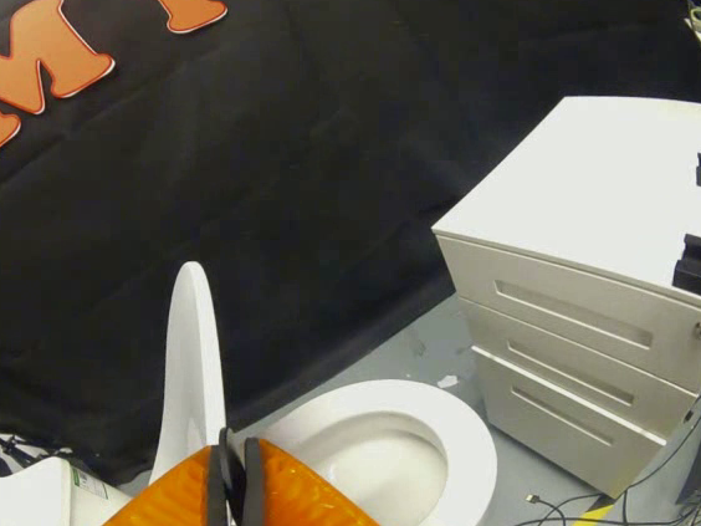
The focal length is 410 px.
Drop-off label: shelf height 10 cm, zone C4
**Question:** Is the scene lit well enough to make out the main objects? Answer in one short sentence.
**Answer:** Yes, the scene is lit well enough to make out the main objects clearly.

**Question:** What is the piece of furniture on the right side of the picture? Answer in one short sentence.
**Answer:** It is a white cabinet with three drawers.

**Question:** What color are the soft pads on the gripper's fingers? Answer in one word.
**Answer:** Orange

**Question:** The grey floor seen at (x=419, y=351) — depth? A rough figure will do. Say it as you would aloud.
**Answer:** One hundred fifty-eight centimetres.

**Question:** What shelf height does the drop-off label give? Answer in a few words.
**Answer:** 10 cm

